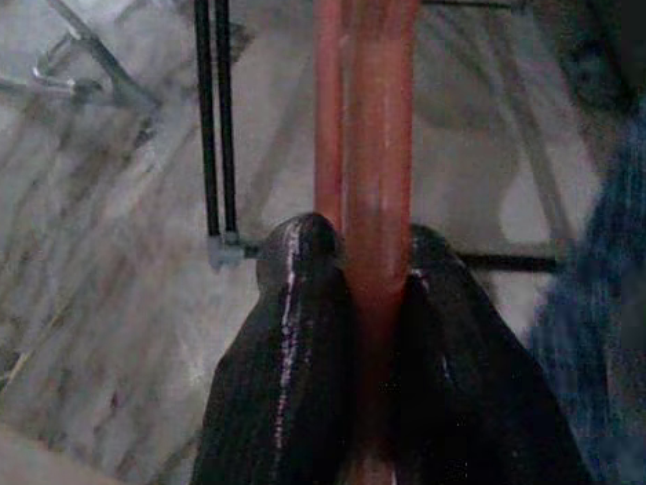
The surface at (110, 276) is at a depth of 84.8 cm.
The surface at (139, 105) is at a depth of 91.9 cm.
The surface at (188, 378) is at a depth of 78.3 cm.
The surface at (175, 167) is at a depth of 94.8 cm.
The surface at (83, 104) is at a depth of 100.2 cm.
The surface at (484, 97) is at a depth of 106.9 cm.
